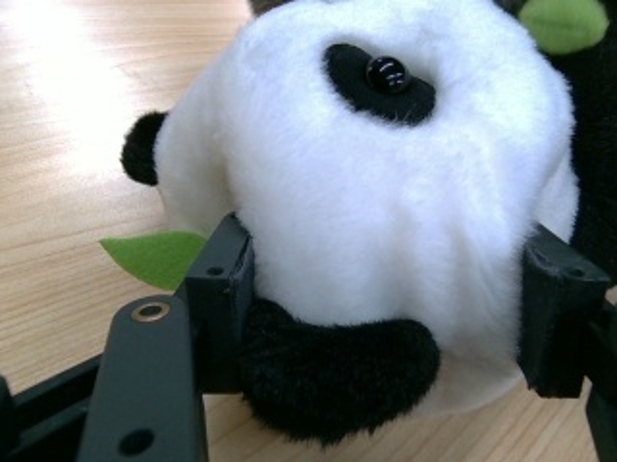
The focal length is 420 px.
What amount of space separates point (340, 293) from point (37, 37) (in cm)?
27.5

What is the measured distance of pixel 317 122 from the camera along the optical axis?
0.073 metres

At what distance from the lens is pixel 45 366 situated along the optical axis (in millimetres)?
130

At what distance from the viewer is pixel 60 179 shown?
0.182 metres

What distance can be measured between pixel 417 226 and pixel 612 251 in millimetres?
64

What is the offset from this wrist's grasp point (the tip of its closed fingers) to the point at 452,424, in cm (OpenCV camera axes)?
(3.4, 6.5, 3.2)

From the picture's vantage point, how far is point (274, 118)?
0.074 meters

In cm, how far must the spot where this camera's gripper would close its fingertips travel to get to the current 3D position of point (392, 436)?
7.1

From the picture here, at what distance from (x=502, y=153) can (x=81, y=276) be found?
144 millimetres

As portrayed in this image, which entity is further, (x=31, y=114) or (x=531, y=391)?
(x=31, y=114)

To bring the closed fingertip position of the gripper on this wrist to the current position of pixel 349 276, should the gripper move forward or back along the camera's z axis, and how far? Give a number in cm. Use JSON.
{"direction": "back", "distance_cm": 4.0}

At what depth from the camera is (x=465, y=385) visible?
0.082m

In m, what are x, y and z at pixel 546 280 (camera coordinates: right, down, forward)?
(0.037, 0.008, 0.063)

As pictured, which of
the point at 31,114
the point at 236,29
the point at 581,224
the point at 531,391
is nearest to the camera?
the point at 581,224

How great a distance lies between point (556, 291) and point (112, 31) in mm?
305

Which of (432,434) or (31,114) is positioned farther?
(31,114)

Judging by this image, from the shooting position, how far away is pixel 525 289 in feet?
0.227

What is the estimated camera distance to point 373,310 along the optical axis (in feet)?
0.235

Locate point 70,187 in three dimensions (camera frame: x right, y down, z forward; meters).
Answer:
(-0.100, -0.018, 0.181)

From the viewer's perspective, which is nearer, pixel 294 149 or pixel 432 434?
pixel 294 149

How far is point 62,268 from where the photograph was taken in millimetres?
154

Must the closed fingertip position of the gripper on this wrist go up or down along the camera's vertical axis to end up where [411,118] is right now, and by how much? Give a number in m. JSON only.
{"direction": "up", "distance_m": 0.023}

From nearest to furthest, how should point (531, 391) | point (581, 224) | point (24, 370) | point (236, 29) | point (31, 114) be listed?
1. point (581, 224)
2. point (24, 370)
3. point (531, 391)
4. point (31, 114)
5. point (236, 29)

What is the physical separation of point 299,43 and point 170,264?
6.8 cm

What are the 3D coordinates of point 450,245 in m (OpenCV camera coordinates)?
(0.024, 0.002, 0.068)

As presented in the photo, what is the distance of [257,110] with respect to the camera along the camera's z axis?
0.249 ft

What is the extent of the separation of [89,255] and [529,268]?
5.91 inches
